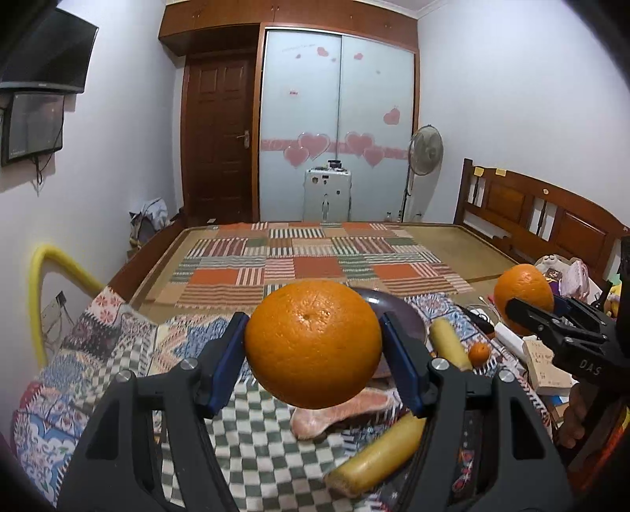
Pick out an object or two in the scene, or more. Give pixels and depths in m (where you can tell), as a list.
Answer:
- patterned tablecloth (256, 452): 0.168 m
- dark purple plate (405, 317)

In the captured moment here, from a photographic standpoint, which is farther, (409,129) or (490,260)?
(409,129)

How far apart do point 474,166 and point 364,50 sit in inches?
58.22

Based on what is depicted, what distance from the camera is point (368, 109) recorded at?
192.1cm

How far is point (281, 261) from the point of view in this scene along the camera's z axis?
963mm

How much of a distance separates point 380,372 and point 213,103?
2.885 metres

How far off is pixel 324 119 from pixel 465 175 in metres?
1.283

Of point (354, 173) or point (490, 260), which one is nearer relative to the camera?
point (490, 260)

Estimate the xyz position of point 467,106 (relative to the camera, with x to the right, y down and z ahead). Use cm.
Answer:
(115.8, -112.0, 131.4)

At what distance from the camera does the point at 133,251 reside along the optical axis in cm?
148.4

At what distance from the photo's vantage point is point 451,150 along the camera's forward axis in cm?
162.4

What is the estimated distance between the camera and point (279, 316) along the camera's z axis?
0.310 feet

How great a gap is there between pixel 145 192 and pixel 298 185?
1429 mm

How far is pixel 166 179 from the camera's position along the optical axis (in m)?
2.182

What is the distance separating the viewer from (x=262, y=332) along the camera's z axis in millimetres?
91

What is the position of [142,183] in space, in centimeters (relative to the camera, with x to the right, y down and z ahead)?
(-151.0, -61.3, 164.6)

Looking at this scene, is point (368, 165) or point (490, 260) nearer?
point (490, 260)

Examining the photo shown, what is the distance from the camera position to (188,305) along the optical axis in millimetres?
667
